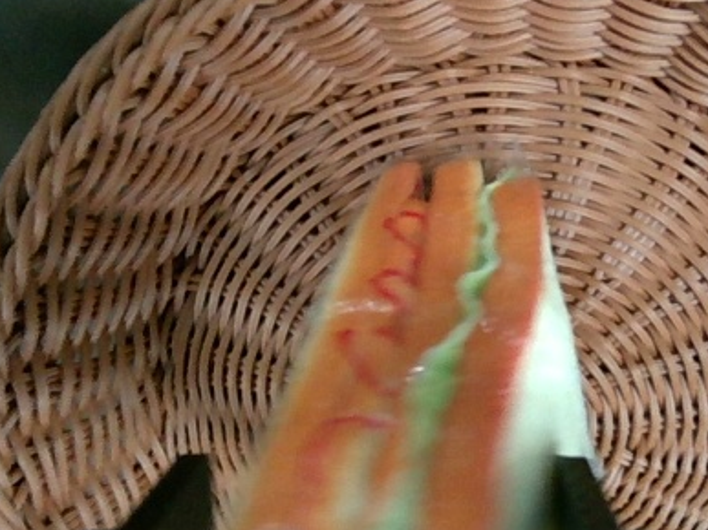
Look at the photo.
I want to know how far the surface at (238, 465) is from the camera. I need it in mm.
About 241 millimeters.
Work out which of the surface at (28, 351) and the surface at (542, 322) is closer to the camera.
The surface at (542, 322).
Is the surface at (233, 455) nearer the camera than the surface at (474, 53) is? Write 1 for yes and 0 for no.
0
